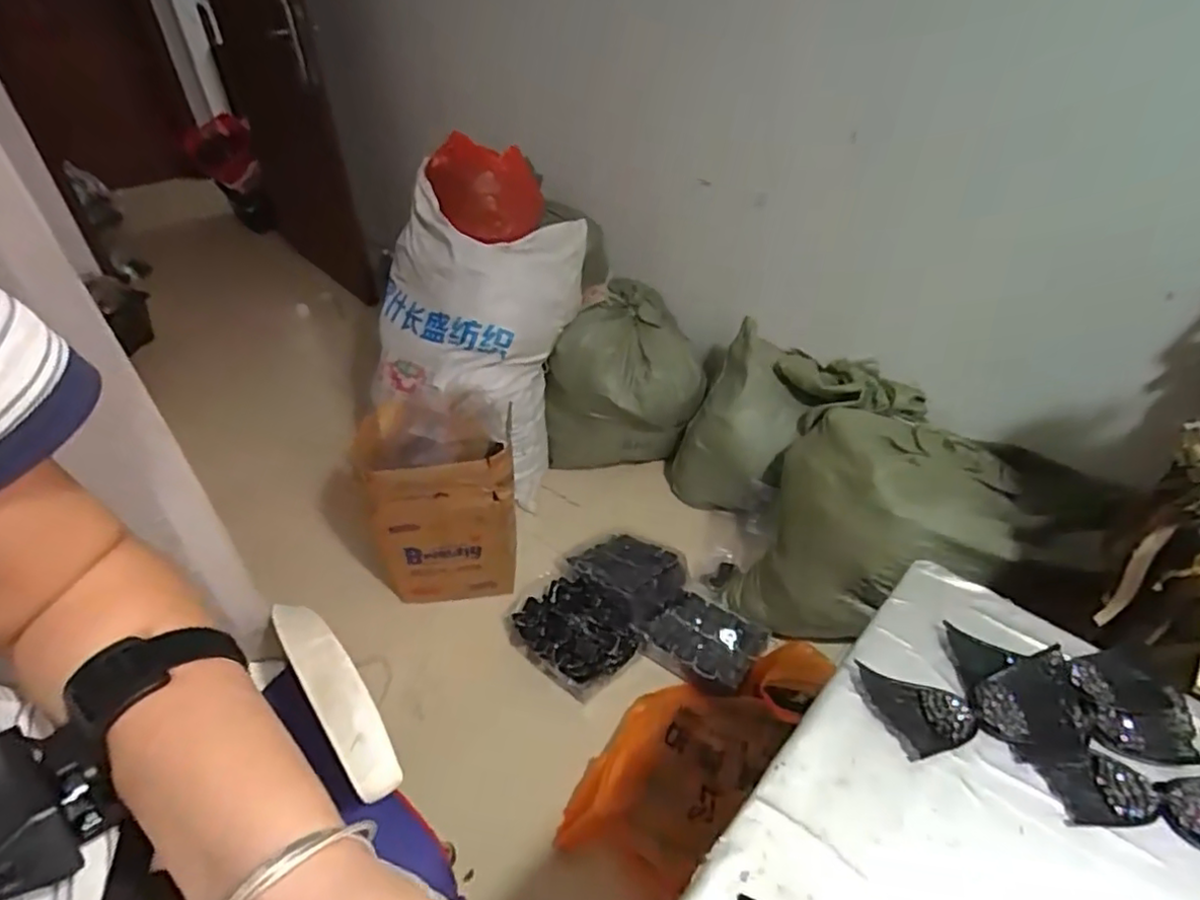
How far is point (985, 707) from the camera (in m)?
0.62
